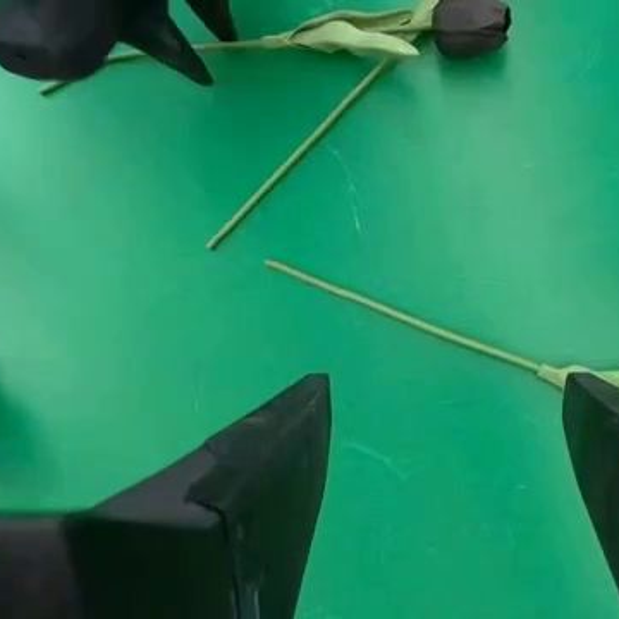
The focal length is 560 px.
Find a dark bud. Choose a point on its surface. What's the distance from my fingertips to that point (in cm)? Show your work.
Where the fingertips would meet: pixel (450, 404), depth ≈ 10.9 cm
Dark bud: pixel (463, 43), depth ≈ 35.1 cm
Forward = object depth - fingertip depth = 35.1 - 10.9 = 24.2 cm
Right of the fingertips ≈ 3.2 cm
Down from the fingertips ≈ -18.5 cm
Straight-line distance = sqrt(forward^2 + right^2 + down^2) = sqrt(24.2^2 + 3.2^2 + (-18.5)^2) = 30.6 cm
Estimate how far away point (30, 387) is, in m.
0.39
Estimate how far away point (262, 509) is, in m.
0.07
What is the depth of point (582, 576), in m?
0.31
